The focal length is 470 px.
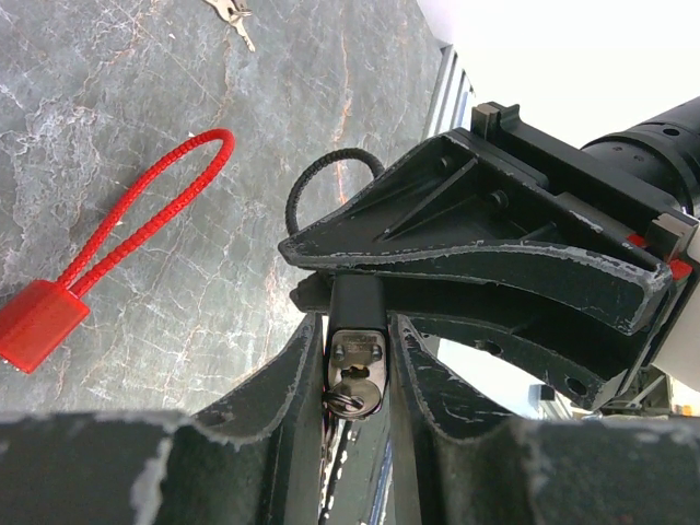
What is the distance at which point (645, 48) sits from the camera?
582 millimetres

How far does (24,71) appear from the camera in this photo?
21.0cm

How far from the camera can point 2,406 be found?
0.191 metres

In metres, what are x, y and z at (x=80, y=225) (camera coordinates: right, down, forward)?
(-0.126, -0.017, 0.223)

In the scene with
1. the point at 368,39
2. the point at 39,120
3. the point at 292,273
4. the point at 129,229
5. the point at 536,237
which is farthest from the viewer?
the point at 368,39

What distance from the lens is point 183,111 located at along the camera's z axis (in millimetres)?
276

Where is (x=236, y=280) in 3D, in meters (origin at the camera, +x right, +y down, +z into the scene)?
(-0.070, 0.011, 0.295)

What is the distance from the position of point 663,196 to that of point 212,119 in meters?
0.245

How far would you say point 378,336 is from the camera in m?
0.120

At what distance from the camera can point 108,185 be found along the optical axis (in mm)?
236

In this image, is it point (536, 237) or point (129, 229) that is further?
point (129, 229)

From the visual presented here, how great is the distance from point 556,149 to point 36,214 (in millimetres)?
214

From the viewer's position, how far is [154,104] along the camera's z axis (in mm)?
261

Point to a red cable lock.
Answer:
(34, 322)

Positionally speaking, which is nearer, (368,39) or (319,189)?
(319,189)

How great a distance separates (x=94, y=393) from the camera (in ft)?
0.720

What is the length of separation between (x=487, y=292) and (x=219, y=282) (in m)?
0.170

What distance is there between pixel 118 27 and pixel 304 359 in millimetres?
233
